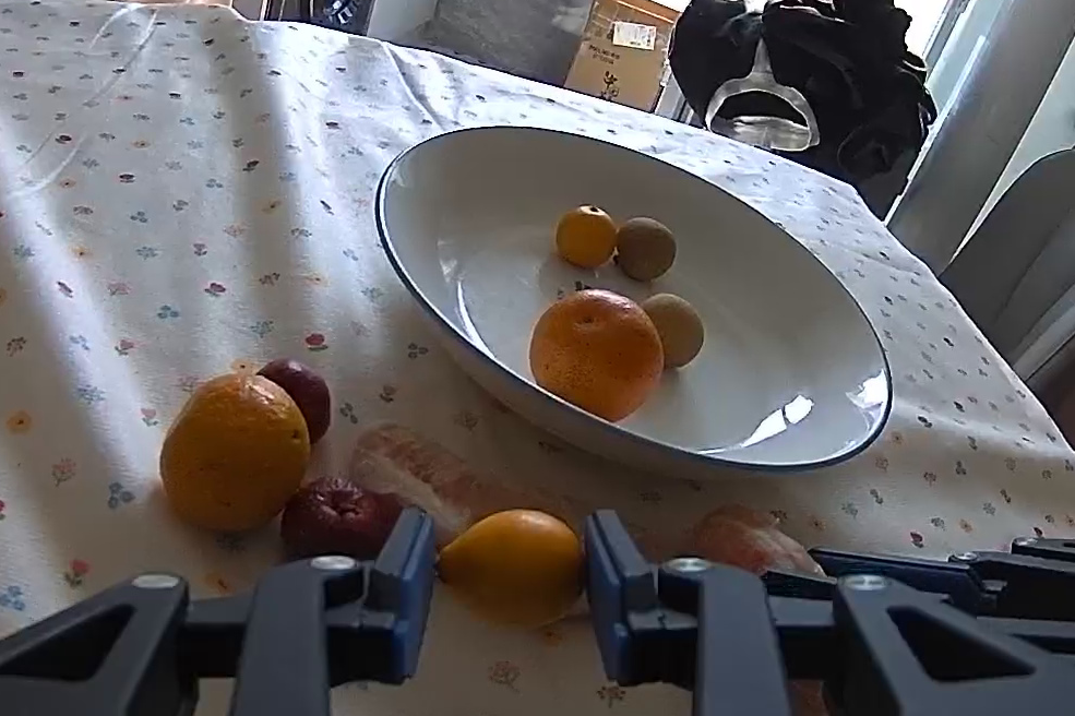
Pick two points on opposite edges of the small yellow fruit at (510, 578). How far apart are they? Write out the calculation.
Actual size ≈ 2.0 cm
Endpoints: (510, 510), (510, 625)
Apparent size = 625 - 510 = 115 px
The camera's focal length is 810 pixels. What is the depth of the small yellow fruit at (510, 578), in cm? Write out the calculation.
Depth = focal length × actual size / apparent size = 810 × 2.0 / 115 = 14.1 cm
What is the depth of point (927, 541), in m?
0.283
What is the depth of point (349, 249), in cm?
31.2
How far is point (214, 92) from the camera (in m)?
0.386
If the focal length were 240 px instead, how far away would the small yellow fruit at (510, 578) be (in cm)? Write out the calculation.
Depth = focal length × actual size / apparent size = 240 × 2.0 / 115 = 4.2 cm
